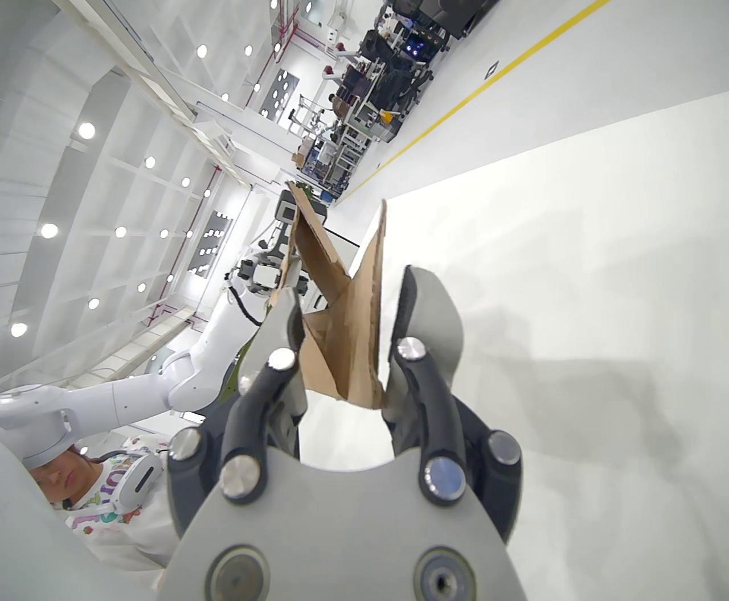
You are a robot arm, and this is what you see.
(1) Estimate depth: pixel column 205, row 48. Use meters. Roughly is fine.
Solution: Pixel column 205, row 48 appears at a camera distance of 3.71 m.
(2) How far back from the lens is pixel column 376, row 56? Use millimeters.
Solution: In this image, the depth of pixel column 376, row 56 is roughly 2686 mm.
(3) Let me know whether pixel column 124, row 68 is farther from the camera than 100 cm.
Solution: yes
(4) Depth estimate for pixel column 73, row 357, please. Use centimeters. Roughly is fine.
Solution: The camera is separated from pixel column 73, row 357 by 428 cm.
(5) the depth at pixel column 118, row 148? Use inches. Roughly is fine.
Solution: From the lens, pixel column 118, row 148 is about 142 in away.
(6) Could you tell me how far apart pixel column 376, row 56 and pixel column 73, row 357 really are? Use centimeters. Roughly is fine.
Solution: The direct distance between pixel column 376, row 56 and pixel column 73, row 357 works out to 650 cm.
